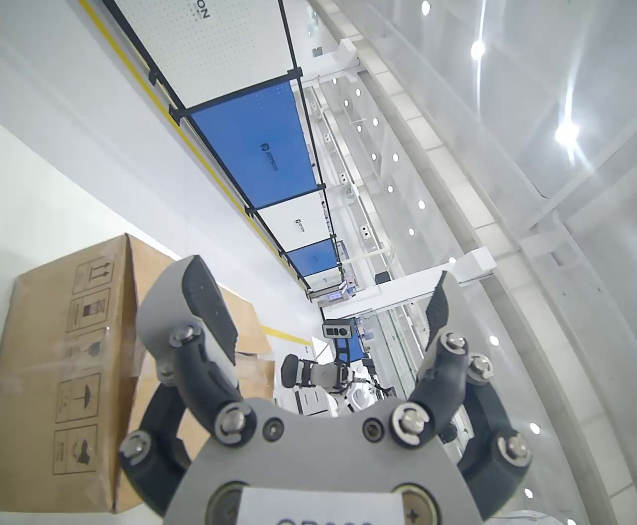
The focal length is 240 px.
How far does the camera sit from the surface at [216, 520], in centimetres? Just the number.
4.7

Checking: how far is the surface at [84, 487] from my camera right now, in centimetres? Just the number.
14.7

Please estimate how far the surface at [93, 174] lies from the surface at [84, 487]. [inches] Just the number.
55.9

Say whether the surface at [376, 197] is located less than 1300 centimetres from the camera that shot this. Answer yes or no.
yes

